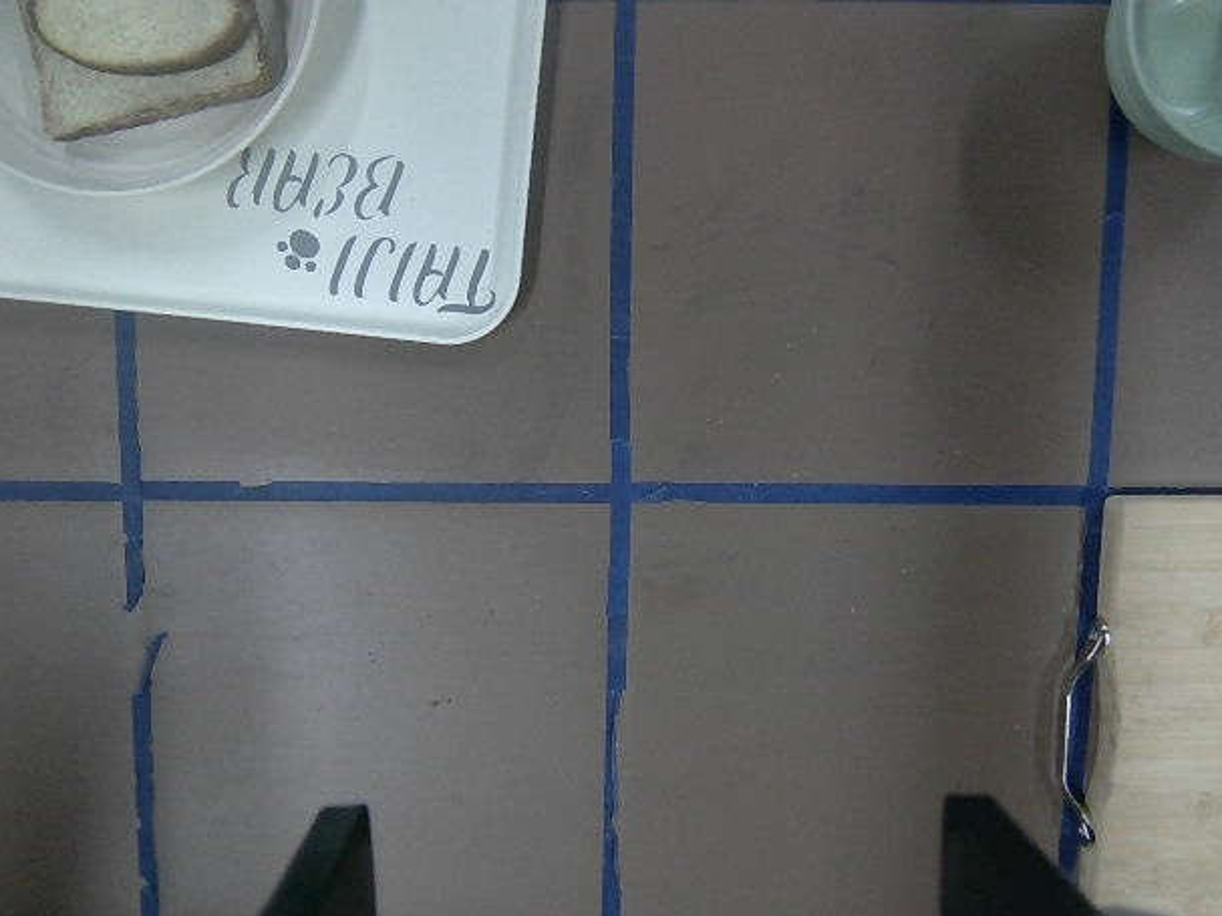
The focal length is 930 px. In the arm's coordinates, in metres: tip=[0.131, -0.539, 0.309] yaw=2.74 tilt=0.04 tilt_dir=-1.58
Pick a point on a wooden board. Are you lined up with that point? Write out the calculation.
Wooden board: pixel (1152, 860)
Spot straight below the gripper: (618, 564)
Offset right in the image ≈ 0.271 m
Offset up in the image ≈ -0.157 m
Image right, in the arm's axes = (cos(yaw), sin(yaw)) = (cos(2.74), sin(2.74)) = (-0.920, 0.391)
Image up, in the arm's axes = (-sin(yaw), cos(yaw)) = (-0.391, -0.920)
Move = offset right × image right + offset up × image up = 0.271 × (-0.920, 0.391) + (-0.157) × (-0.391, -0.920) = (-0.188, 0.250) m
New position = tip + move = (0.131, -0.539) + (-0.188, 0.250) = (-0.057, -0.289) m
Length of the move = √((-0.188)² + 0.250²) = 0.313 m
Lined up (within 0.02 m)? 0.313 ≥ 0.02, so no
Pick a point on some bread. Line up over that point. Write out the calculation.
Bread: pixel (105, 35)
Spot straight below the gripper: (618, 564)
Offset right in the image ≈ -0.229 m
Offset up in the image ≈ 0.250 m
Image right, in the arm's axes = (cos(yaw), sin(yaw)) = (cos(2.74), sin(2.74)) = (-0.920, 0.391)
Image up, in the arm's axes = (-sin(yaw), cos(yaw)) = (-0.391, -0.920)
Move = offset right × image right + offset up × image up = -0.229 × (-0.920, 0.391) + 0.250 × (-0.391, -0.920) = (0.113, -0.320) m
New position = tip + move = (0.131, -0.539) + (0.113, -0.320) = (0.244, -0.859) m
Length of the move = √(0.113² + (-0.320)²) = 0.339 m
Lined up before moving (within 0.02 m)? 0.339 ≥ 0.02, so no
